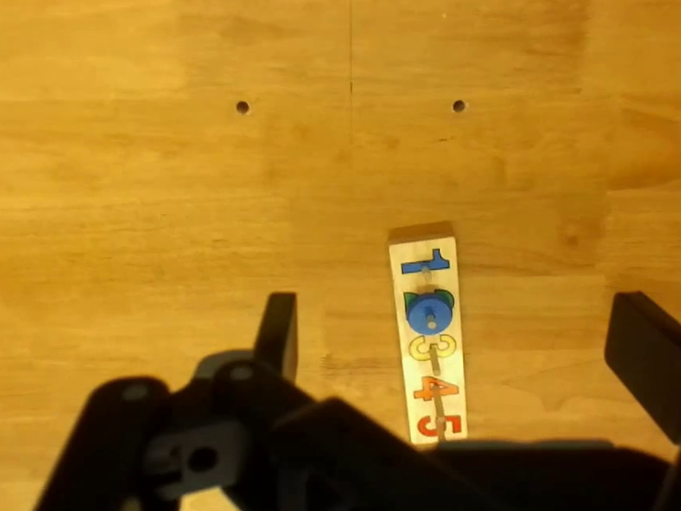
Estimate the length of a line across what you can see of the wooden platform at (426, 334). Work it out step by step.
Physical size ~ 5.4 cm
Opposite edges: (399, 338), (461, 331)
Apparent size = sqrt((461 - 399)**2 + (338 - 331)**2) = 62 px
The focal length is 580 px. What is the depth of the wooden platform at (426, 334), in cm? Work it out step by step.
Depth = focal length * physical size / apparent size = 580 * 5.4 / 62 = 50.5 cm
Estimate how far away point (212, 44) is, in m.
0.41
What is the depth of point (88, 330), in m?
0.51
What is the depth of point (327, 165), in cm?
44.9
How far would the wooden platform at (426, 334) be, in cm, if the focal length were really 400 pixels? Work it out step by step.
Depth = focal length * physical size / apparent size = 400 * 5.4 / 62 = 34.8 cm
